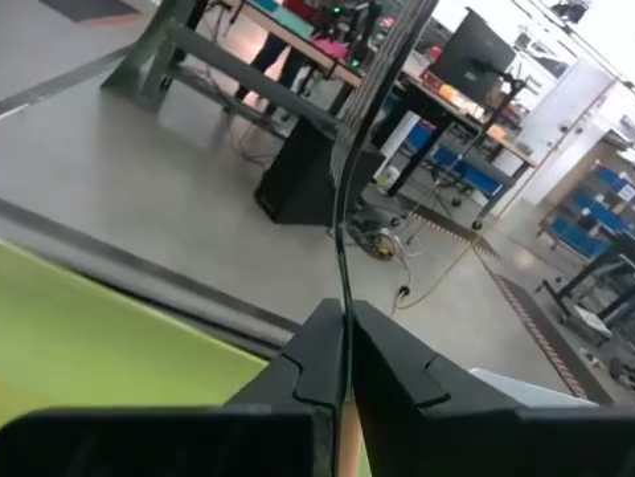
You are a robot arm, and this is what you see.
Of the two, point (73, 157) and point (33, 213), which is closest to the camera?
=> Point (33, 213)
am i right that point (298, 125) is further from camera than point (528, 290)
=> No
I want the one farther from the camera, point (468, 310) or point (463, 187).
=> Point (463, 187)
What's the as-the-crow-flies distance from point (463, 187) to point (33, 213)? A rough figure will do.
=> 4.4 m
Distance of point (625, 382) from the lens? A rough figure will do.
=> 3.5 m
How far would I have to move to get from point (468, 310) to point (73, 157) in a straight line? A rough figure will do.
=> 2.5 m
